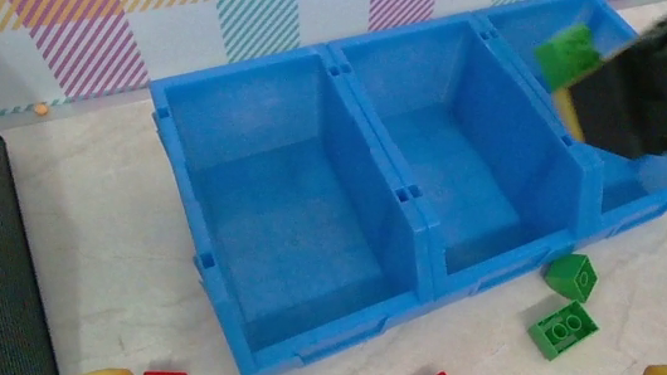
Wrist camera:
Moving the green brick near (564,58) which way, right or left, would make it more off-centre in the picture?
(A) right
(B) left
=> A
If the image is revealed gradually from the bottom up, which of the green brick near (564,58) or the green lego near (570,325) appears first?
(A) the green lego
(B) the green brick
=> A
